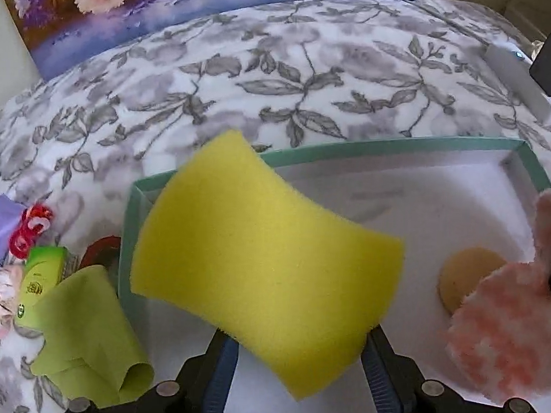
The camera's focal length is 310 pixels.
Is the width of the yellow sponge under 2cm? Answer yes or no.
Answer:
no
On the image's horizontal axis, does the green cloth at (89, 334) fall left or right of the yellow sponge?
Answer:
left
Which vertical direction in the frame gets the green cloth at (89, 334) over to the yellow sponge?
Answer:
up
